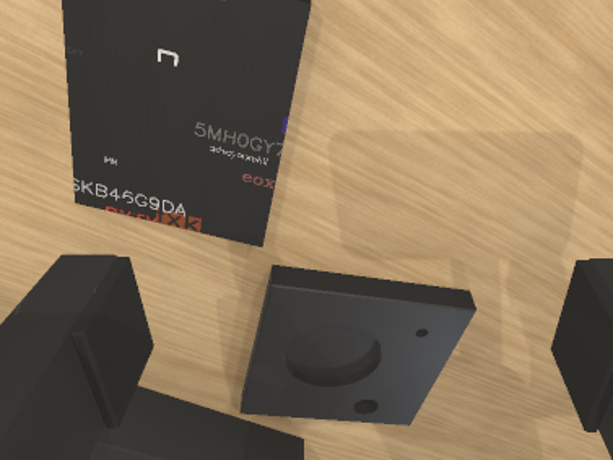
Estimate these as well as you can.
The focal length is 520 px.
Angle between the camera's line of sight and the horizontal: 50 deg
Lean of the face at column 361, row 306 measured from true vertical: 89 deg
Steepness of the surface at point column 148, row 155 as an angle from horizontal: 9 deg
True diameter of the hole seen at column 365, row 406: 1 centimetre
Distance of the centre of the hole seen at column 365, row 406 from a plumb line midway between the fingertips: 11 centimetres
